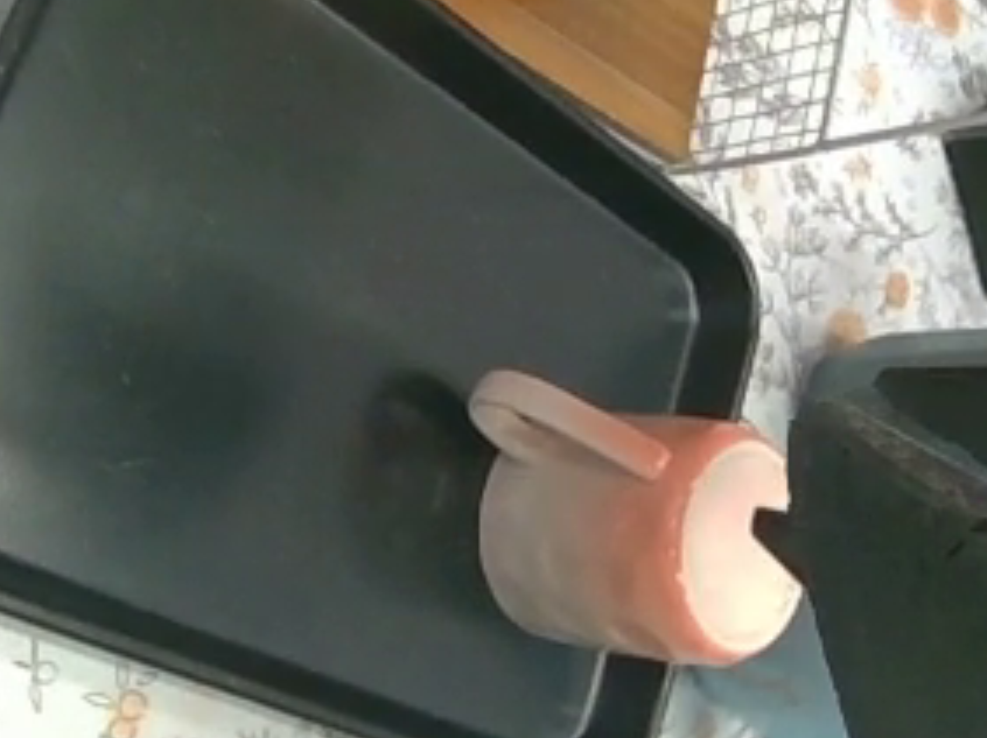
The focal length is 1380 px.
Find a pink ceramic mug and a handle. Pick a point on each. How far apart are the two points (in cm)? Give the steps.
Pink ceramic mug: pixel (614, 515), depth ≈ 46.2 cm
Handle: pixel (537, 424), depth ≈ 48.2 cm
Difference across the image ≈ 3.7 cm
Depth difference = 48.2 - 46.2 = 2.0 cm
Distance = √(difference across the image² + depth difference²) = √(3.7² + 2.0²) = 4.2 cm
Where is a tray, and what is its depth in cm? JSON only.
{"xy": [250, 208], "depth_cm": 45.5}
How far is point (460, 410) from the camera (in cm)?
50.9
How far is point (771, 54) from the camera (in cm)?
64.3
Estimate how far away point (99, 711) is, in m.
0.413
